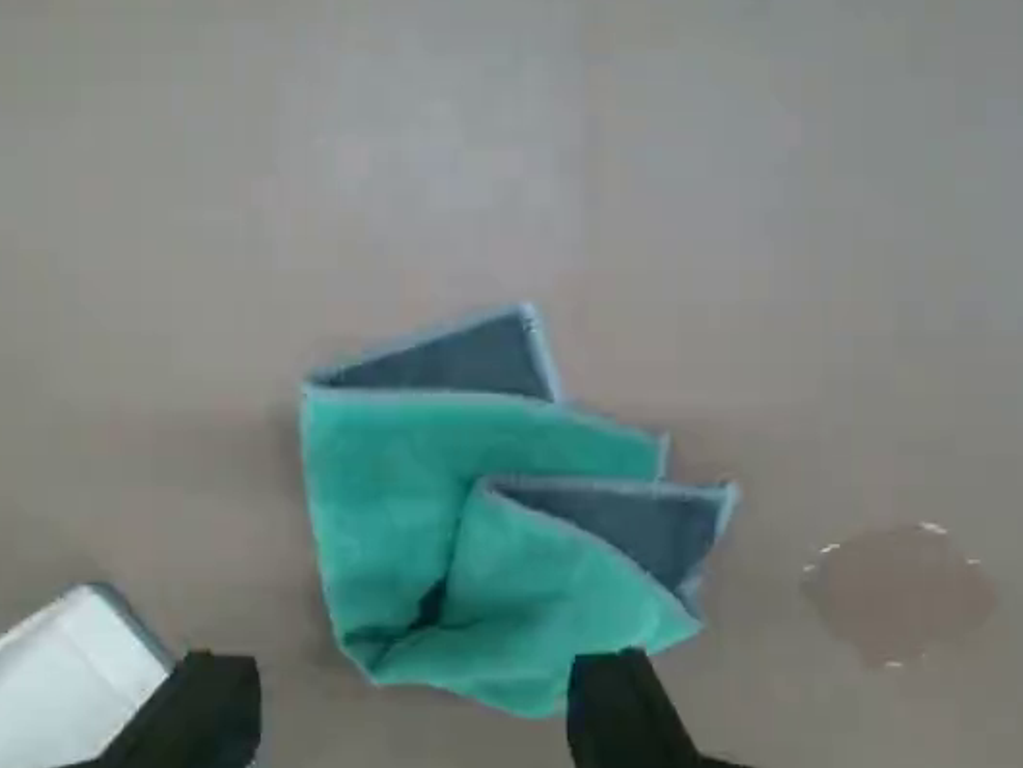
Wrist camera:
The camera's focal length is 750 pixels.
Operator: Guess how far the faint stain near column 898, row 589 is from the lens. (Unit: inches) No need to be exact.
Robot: 12 inches
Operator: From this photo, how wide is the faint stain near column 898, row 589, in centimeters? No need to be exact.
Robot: 6 centimeters
